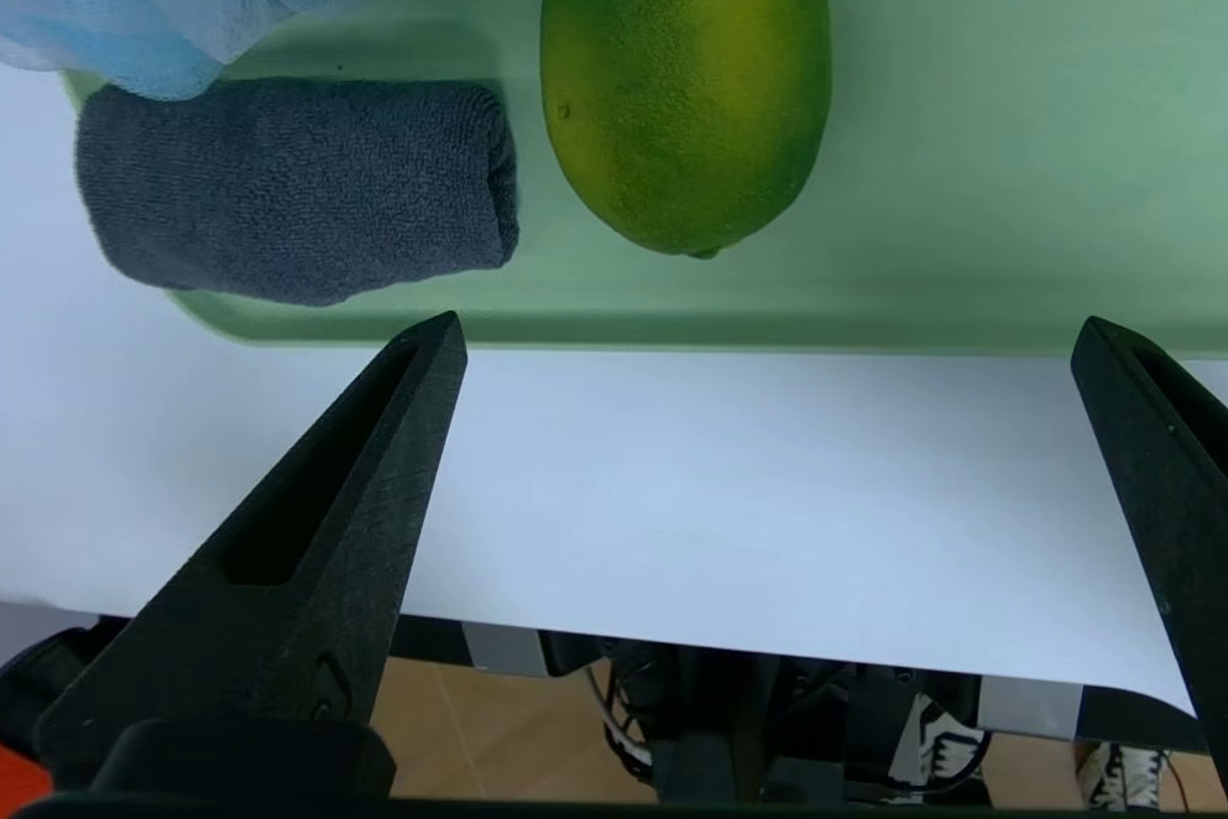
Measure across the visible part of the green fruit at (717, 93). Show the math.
Actual span ≈ 6.2 cm
Edge pixels: (542, 93), (831, 93)
Span in pixels = 831 − 542 = 289 px
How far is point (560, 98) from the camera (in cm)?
16.9
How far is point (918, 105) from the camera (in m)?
0.205
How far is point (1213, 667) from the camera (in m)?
0.087
